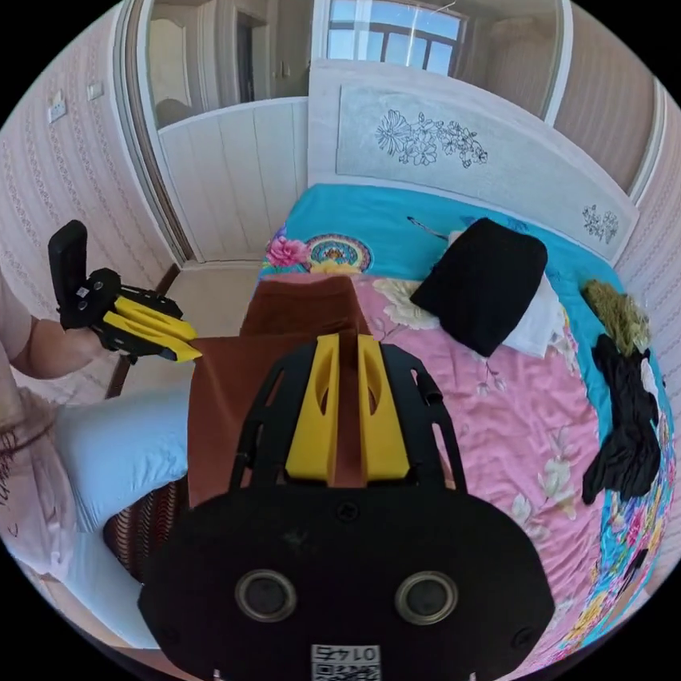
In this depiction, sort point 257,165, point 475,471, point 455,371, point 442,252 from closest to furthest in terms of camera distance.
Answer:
point 475,471 → point 455,371 → point 442,252 → point 257,165

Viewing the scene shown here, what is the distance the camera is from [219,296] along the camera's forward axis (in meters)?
1.405

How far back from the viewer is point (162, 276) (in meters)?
1.372

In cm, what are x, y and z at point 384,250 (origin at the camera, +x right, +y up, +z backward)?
(13.5, 27.7, -64.5)

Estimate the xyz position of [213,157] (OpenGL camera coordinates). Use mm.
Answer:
(-698, 970, -837)

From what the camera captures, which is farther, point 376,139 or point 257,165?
point 257,165

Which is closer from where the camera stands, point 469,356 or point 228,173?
point 469,356

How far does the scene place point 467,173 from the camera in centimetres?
70.2

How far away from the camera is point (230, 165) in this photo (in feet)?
2.916

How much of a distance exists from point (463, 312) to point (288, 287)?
380 millimetres

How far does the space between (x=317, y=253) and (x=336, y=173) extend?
0.495 m

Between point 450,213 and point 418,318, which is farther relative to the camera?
point 450,213

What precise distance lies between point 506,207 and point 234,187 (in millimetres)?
1448

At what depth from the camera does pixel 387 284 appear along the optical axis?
1.849ft

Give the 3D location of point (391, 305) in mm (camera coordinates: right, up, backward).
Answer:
(122, 83, -522)

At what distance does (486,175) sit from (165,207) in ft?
6.155

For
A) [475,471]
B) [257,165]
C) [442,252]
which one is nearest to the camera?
[475,471]

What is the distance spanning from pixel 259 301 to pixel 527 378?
652 mm

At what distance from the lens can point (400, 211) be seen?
755 mm

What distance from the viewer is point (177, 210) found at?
1.107 m

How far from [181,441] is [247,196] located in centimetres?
125.4

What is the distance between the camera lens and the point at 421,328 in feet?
1.639

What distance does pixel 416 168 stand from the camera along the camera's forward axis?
735 mm
